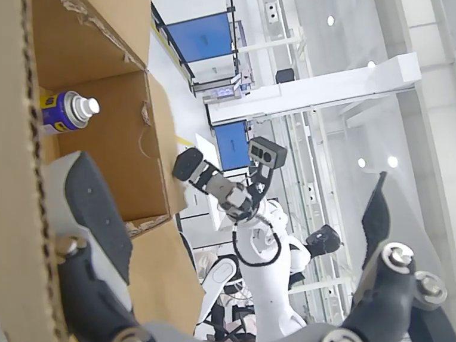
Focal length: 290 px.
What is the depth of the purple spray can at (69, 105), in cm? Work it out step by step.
Actual size ~ 4.7 cm
Opposite edges: (67, 91), (74, 131)
Apparent size = sqrt((74 - 67)**2 + (131 - 91)**2) = 41 px
Depth = focal length * actual size / apparent size = 290 * 4.7 / 41 = 33.2 cm
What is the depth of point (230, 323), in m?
2.578
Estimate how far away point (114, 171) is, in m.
0.437
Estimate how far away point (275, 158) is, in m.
0.478
